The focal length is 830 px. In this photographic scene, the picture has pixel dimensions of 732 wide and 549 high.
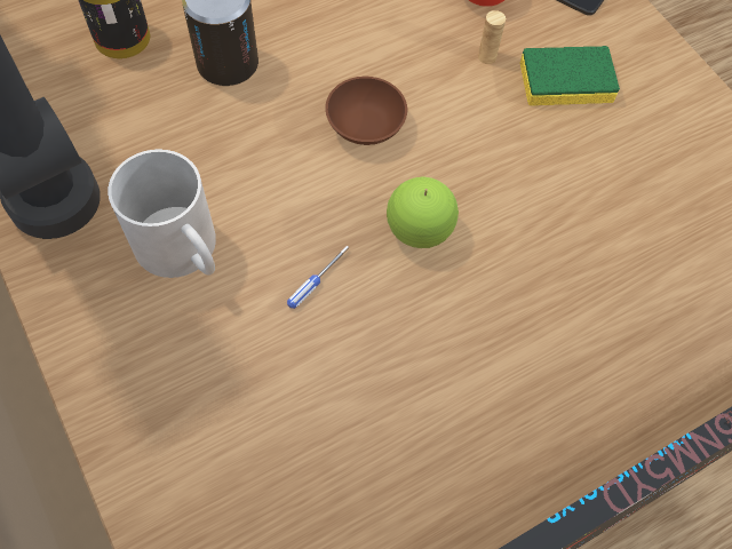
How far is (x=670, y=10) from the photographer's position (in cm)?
215.8

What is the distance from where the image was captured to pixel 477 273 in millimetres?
891

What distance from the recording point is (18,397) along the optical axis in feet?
3.02

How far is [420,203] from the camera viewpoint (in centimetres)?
84.8

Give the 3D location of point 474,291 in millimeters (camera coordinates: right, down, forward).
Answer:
(115, 18, 881)

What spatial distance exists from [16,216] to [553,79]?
617 mm

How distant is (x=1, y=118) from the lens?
743 millimetres

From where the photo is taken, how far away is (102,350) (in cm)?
84.0

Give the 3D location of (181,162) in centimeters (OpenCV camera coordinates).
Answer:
(-18.3, -11.1, 83.1)

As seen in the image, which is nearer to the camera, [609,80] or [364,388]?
[364,388]

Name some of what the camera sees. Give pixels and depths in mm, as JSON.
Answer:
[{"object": "screwdriver", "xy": [310, 285], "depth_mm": 866}, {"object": "cylinder", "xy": [491, 37], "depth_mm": 983}, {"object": "bowl", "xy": [366, 110], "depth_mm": 982}, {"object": "mug", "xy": [162, 199], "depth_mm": 897}]

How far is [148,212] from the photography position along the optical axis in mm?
901

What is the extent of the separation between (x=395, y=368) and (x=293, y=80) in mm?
385

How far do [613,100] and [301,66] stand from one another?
379 millimetres

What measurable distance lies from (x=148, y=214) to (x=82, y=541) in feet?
1.16

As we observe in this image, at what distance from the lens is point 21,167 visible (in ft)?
2.62

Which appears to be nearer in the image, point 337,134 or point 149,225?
point 149,225

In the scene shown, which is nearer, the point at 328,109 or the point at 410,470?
the point at 410,470
